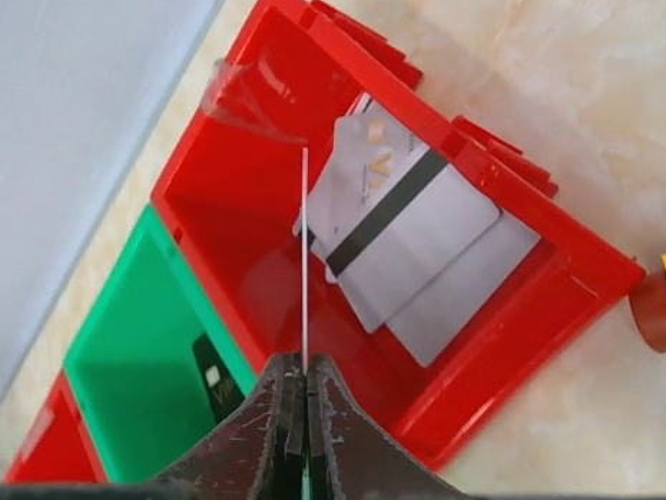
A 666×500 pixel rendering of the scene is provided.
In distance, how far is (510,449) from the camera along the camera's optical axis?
25.5 cm

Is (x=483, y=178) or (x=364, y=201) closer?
(x=483, y=178)

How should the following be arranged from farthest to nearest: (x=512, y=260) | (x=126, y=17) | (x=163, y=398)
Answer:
1. (x=126, y=17)
2. (x=163, y=398)
3. (x=512, y=260)

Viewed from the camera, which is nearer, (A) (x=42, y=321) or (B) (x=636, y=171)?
(B) (x=636, y=171)

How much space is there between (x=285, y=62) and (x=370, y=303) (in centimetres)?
11.8

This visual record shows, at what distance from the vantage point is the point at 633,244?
0.761ft

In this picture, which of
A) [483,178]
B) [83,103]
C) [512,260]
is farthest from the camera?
[83,103]

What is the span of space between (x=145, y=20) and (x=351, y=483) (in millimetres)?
408

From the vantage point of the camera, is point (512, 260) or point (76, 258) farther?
point (76, 258)

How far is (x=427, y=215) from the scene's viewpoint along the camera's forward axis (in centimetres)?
28.4

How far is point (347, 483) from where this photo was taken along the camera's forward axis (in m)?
0.073

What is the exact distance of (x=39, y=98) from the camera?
1.364 feet

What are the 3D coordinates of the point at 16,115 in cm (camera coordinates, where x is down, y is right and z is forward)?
(-9.1, -21.4, 41.6)

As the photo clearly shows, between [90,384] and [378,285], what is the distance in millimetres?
170

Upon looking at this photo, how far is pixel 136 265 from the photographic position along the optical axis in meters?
0.314

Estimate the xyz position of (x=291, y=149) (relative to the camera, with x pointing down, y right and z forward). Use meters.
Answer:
(-0.051, -0.021, 0.318)

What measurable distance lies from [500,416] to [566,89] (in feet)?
0.450

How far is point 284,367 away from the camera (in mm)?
127

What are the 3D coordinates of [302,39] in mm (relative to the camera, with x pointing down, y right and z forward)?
(-93, -13, 278)

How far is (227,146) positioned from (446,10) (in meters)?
0.121

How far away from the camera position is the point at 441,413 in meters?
0.231

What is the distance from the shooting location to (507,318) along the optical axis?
21.5cm

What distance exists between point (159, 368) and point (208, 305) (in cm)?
12.8
